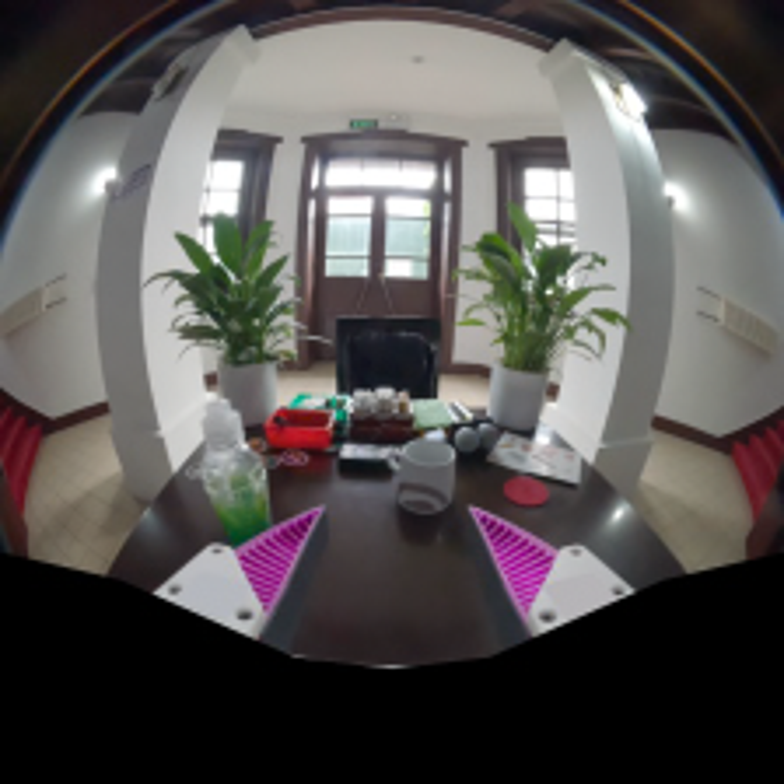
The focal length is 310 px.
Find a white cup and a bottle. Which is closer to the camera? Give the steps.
White cup: pixel (425, 470), depth ~ 43.4 cm
Bottle: pixel (236, 477), depth ~ 26.1 cm
Depths: 26.1 < 43.4
Closer to the camera: bottle
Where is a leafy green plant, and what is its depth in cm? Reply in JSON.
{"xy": [523, 323], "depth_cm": 70.0}
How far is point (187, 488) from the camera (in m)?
0.450
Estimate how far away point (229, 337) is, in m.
0.641
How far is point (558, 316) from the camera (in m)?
0.647
